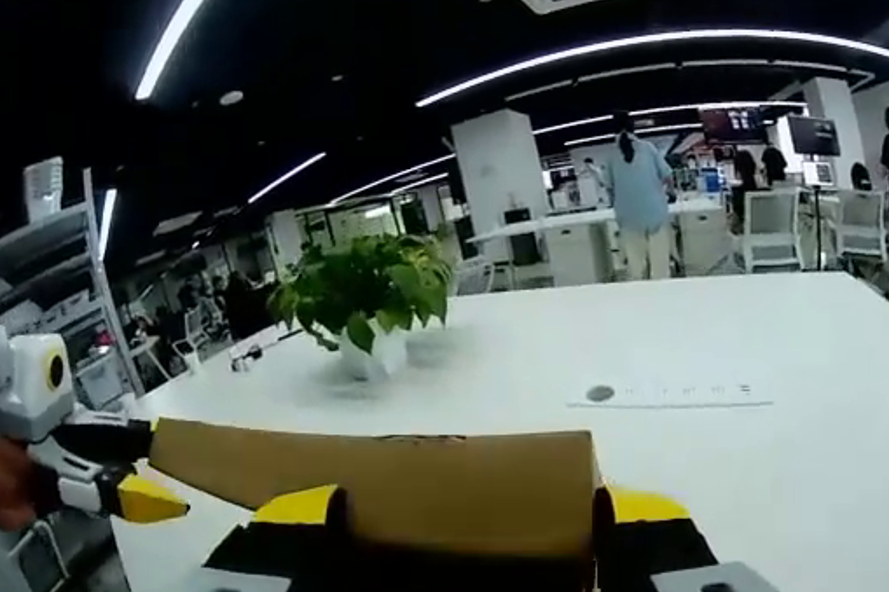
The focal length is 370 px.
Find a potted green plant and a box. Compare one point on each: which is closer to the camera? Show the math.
Potted green plant: at (358, 294), depth ≈ 63.6 cm
Box: at (434, 507), depth ≈ 9.9 cm
Comparison: 9.9 < 63.6
Closer: box
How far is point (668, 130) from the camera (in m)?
4.73
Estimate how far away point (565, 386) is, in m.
0.53
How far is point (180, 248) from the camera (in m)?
4.65
